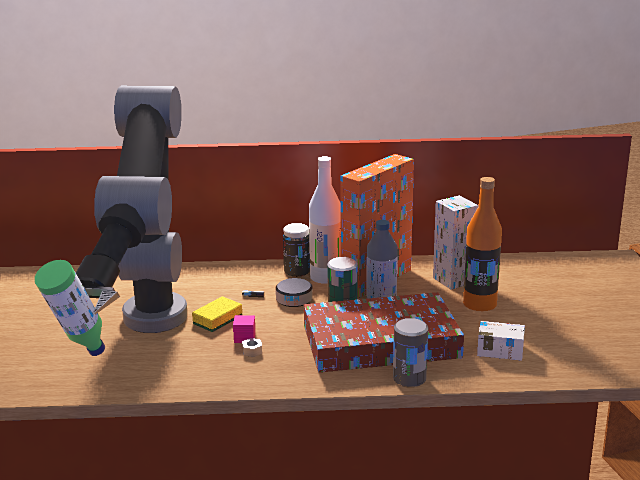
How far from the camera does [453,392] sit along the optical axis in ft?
6.084

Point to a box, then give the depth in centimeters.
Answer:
(371,330), 196.7 centimeters

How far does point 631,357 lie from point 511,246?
26.14 inches

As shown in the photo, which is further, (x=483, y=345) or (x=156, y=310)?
(x=156, y=310)

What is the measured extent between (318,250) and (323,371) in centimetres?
40.5

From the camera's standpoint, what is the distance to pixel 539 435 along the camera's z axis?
283.3 centimetres

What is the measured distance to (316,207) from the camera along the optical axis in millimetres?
2213

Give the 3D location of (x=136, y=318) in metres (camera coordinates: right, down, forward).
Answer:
(-0.396, 0.170, 2.072)

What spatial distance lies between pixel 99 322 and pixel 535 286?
1.079 meters

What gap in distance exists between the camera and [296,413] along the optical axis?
2.772 m

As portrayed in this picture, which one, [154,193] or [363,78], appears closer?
[154,193]

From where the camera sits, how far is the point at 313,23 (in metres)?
5.505

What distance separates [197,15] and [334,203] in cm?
335.8

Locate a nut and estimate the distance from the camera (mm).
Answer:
(252, 347), 1980 mm

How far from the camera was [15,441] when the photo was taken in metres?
2.778

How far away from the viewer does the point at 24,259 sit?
2.541m

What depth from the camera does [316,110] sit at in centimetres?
572.1

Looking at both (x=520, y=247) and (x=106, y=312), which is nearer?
(x=106, y=312)

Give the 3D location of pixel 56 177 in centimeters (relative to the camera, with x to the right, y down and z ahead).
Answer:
(-67.3, -16.0, 245.0)
